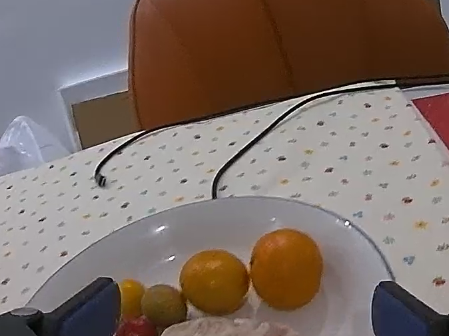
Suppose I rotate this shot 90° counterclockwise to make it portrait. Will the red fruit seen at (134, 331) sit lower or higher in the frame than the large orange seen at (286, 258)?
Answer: Lower
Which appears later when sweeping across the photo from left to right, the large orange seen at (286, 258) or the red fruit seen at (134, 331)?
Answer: The large orange
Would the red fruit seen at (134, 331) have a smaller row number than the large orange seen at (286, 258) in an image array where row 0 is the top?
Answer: No
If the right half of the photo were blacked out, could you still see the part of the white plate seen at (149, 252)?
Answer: Yes
